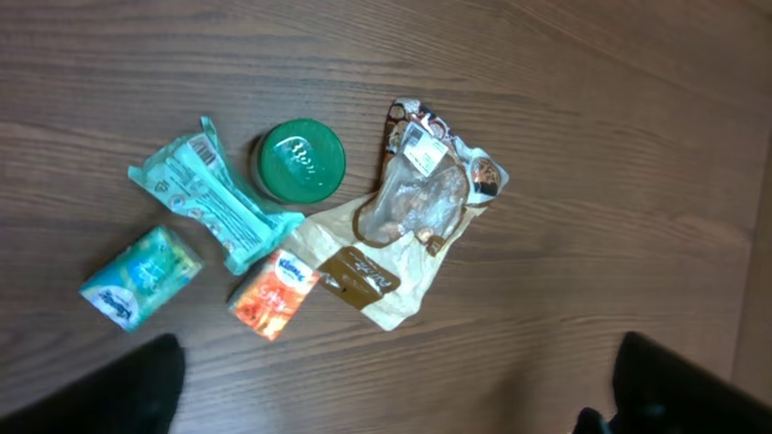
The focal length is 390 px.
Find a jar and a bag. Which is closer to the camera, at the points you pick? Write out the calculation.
Jar: pixel (299, 162), depth ≈ 29.7 cm
Bag: pixel (410, 217), depth ≈ 40.2 cm
Compare the depths: 29.7 < 40.2
Answer: jar
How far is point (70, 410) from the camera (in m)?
0.06
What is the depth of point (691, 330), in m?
0.69
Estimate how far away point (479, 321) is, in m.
0.49
